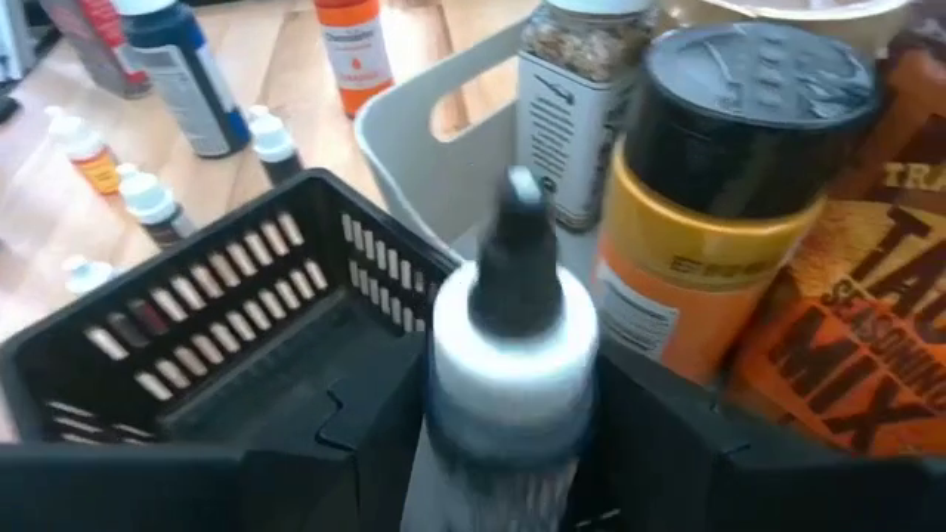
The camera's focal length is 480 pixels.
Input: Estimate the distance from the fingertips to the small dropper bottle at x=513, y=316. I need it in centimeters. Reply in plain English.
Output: The Euclidean distance from the gripper fingertips to the small dropper bottle at x=513, y=316 is 3.4 cm.
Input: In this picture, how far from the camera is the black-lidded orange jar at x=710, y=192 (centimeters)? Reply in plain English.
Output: The black-lidded orange jar at x=710, y=192 lies at roughly 9.5 cm from the camera.
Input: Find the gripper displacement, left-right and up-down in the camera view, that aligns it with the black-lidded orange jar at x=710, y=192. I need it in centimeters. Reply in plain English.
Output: In the plane at right angles to the fingers, the tool must move to align with the black-lidded orange jar at x=710, y=192 by 3.7 cm to the right and 3.7 cm up.
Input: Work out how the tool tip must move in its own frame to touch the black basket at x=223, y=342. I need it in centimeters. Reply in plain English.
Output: In the end effector's own frame, reaching the black basket at x=223, y=342 takes a move of 10.9 cm to the left, 3.9 cm down and 7.3 cm forward.
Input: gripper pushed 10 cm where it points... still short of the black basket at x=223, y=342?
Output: No.
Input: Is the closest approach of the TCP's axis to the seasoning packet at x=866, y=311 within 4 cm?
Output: No.
